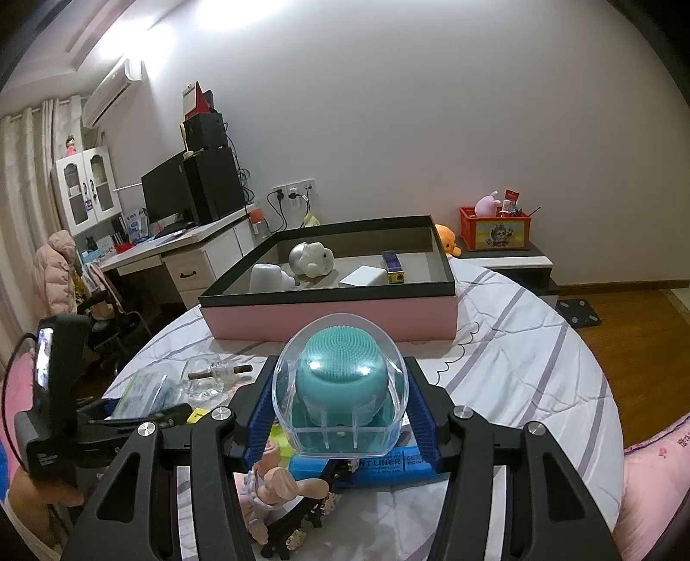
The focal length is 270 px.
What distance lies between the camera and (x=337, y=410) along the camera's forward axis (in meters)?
0.090

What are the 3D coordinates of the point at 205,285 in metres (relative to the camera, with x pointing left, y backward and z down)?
(0.614, -1.107, -0.046)

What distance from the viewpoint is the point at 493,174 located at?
41.71 inches

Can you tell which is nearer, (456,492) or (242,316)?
(456,492)

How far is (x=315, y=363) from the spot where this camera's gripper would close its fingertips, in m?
0.030

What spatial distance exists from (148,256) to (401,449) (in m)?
1.435

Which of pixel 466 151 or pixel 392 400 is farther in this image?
pixel 466 151

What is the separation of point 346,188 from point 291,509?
134.5cm

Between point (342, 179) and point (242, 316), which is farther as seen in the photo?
point (342, 179)

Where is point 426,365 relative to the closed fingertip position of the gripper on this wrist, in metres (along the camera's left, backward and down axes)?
(-0.070, -0.077, 0.021)

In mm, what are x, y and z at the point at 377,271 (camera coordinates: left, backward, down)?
(-45, -316, -30)

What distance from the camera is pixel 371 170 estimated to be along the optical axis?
120.2cm

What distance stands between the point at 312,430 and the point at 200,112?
4.771ft

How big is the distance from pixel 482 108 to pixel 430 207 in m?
0.603

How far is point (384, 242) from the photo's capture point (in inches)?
16.53

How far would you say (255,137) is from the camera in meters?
1.211

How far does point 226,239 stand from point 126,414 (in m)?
1.107

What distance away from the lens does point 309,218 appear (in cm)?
130.5

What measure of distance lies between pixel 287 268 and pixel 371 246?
0.476 ft

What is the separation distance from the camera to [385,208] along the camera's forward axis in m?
1.289

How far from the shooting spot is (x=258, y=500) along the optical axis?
97 millimetres

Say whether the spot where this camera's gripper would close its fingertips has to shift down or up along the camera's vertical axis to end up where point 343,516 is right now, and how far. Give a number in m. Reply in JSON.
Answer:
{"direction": "down", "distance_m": 0.089}

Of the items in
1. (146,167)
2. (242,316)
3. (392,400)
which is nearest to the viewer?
(392,400)

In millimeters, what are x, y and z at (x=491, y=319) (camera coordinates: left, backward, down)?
(-151, -233, 23)

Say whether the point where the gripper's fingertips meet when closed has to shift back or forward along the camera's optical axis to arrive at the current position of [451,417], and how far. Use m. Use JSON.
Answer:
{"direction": "back", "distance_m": 0.059}

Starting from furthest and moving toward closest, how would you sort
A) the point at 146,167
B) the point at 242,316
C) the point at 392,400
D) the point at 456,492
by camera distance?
1. the point at 146,167
2. the point at 242,316
3. the point at 392,400
4. the point at 456,492

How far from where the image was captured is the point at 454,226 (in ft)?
4.099
